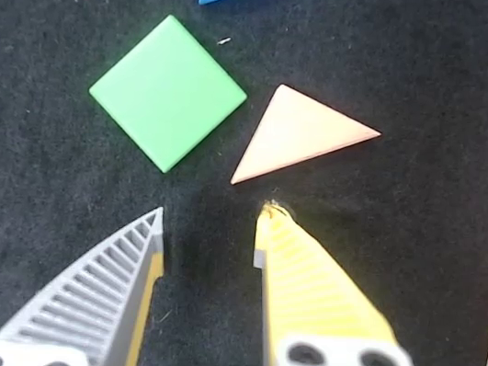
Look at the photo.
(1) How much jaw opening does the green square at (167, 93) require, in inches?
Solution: 1.4 in
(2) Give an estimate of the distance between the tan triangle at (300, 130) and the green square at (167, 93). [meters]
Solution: 0.043 m
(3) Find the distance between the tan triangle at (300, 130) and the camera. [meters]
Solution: 0.130 m
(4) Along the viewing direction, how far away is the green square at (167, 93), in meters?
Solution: 0.128 m
